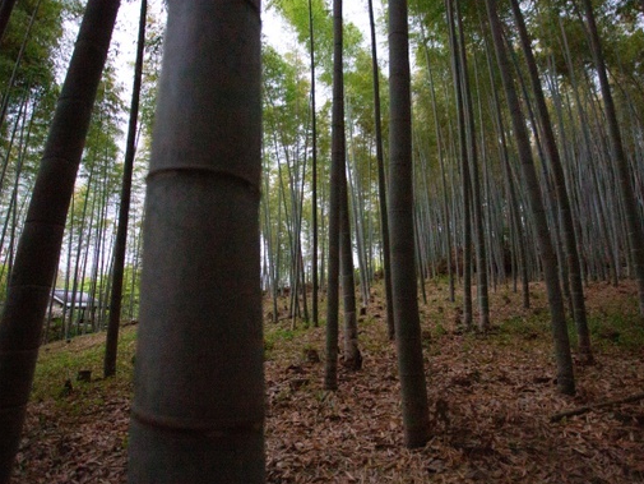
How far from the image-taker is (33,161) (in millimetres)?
9258

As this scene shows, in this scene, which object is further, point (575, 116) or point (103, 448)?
point (575, 116)

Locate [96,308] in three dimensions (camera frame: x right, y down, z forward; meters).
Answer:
(-7.95, 2.36, 14.23)

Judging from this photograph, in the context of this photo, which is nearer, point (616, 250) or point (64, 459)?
point (64, 459)

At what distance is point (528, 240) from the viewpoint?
33.2 feet

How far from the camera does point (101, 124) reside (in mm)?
8570

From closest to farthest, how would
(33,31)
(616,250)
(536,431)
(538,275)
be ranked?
(536,431), (33,31), (616,250), (538,275)

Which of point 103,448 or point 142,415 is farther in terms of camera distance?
point 103,448

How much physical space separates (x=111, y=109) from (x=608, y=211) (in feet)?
37.2

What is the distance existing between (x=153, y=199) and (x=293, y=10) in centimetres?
746

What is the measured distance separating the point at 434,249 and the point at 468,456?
39.9 feet

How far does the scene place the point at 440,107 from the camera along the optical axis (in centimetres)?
986

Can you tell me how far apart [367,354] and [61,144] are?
3993 mm

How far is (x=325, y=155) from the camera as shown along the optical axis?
36.0ft

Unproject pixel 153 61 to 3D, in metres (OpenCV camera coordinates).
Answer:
(-2.41, -2.60, 5.79)

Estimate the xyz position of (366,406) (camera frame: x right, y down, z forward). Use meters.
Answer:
(0.38, 1.36, 3.10)

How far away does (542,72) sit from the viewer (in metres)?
8.32

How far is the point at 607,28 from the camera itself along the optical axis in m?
7.23

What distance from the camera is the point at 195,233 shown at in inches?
18.7

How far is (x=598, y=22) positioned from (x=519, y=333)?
634 cm

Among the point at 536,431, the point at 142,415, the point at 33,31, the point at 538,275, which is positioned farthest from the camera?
the point at 538,275

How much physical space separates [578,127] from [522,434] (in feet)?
35.8

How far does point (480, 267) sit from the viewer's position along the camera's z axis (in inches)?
206
